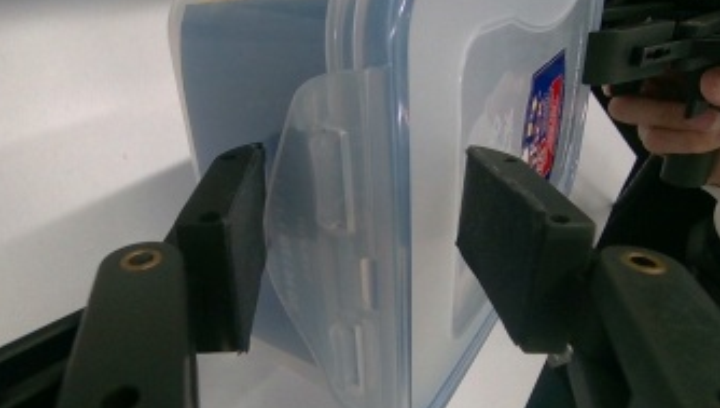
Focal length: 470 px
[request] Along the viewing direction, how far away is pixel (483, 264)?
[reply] ~10.1 cm
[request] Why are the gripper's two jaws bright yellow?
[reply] They aren't yellow; they're black.
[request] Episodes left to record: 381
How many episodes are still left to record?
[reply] 381 episodes
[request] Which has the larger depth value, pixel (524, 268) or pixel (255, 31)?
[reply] pixel (255, 31)
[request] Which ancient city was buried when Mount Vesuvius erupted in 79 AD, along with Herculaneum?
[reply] Pompeii
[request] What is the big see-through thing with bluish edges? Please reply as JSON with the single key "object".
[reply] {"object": "plastic container"}
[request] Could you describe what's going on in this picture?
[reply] Two dark gripper jaws sit on either side of the edge of a clear plastic container, which is tipped up against a pale surface. At the right, a person's fingers are wrapped around another dark device.
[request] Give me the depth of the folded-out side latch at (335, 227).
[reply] ~10.6 cm
